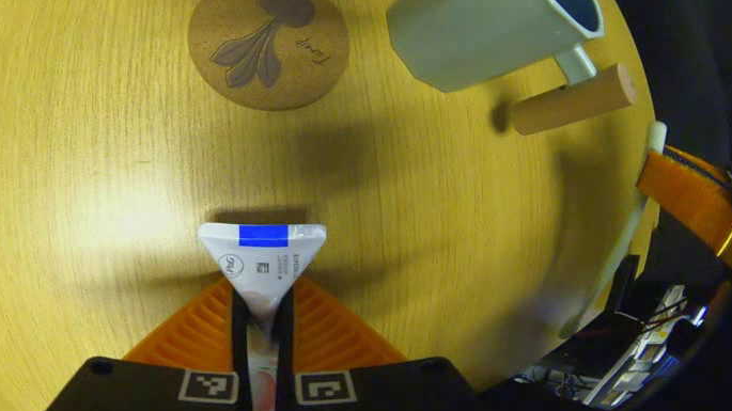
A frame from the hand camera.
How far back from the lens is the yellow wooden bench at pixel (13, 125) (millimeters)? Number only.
91
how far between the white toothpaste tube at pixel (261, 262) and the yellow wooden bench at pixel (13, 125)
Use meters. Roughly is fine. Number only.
0.14
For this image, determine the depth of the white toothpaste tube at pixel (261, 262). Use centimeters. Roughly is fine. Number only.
12
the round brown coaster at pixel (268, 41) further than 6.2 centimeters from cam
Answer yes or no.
yes
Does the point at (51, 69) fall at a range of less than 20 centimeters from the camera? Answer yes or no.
yes
